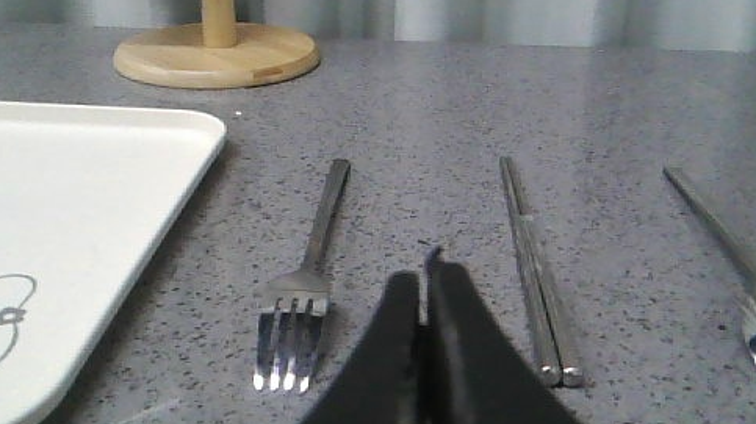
Question: Find the tray and give the pixel.
Answer: (60, 180)

Question: Which side of the fingers is the fork at pixel (310, 274) on, and how far over (cm)? Roughly is fine. Use a full sentence.
Answer: The arm's lateral step to align the jaws with the fork at pixel (310, 274) is 5 cm to the left.

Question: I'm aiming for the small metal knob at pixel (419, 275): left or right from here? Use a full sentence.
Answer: I can't tell, because I don't see any small metal knob.

